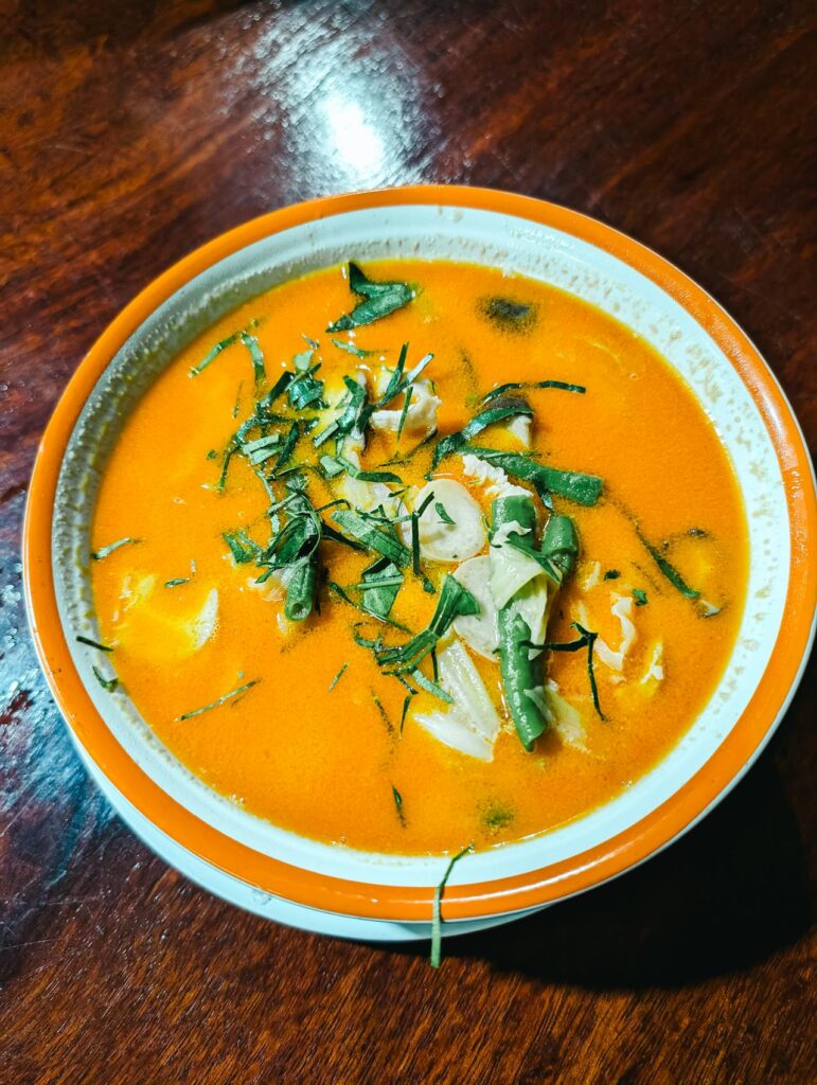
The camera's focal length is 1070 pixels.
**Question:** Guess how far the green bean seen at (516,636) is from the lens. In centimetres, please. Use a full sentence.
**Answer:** Along the camera's viewing axis, the green bean seen at (516,636) is 24.8 cm out.

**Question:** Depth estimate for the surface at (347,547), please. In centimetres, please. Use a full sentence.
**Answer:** From where the picture was taken, the surface at (347,547) is about 26.6 cm away.

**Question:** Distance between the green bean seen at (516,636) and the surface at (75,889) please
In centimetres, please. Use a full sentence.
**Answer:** The distance from the green bean seen at (516,636) to the surface at (75,889) is 12.1 cm.

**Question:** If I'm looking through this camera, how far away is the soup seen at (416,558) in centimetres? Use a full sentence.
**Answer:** Seen from the camera, the soup seen at (416,558) lies at a depth of 26.0 cm.

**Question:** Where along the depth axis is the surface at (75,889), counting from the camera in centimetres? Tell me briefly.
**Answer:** The depth of the surface at (75,889) is 25.4 cm.

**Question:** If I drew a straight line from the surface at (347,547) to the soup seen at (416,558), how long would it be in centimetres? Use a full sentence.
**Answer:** A straight line from the surface at (347,547) to the soup seen at (416,558) would be 1.9 cm long.

